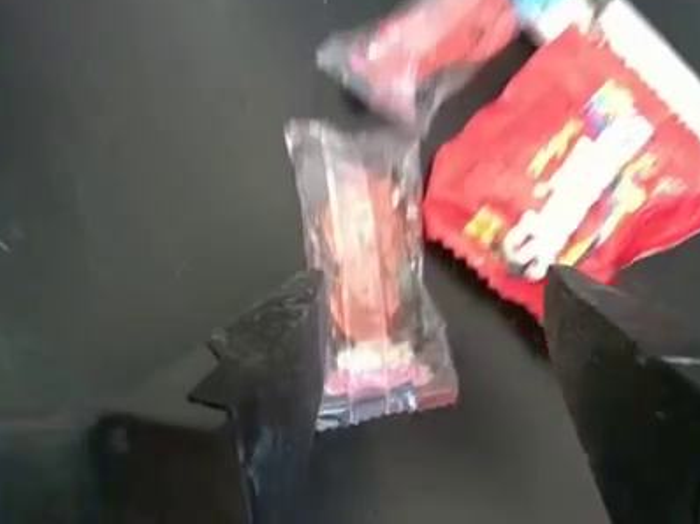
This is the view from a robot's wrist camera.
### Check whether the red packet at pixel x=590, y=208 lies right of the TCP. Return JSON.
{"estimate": true}

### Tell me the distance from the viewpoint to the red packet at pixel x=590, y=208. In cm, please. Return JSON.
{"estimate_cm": 15.0}

